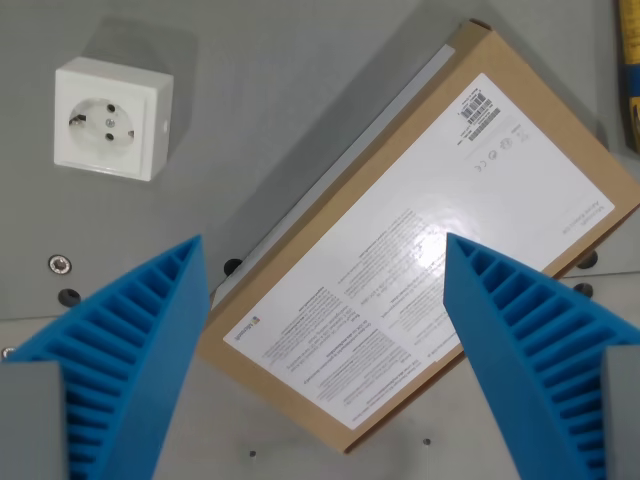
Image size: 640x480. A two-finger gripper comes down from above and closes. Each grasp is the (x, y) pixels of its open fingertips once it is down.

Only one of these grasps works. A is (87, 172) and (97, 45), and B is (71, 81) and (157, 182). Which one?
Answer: A

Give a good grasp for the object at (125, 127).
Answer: [[51, 104], [181, 130]]

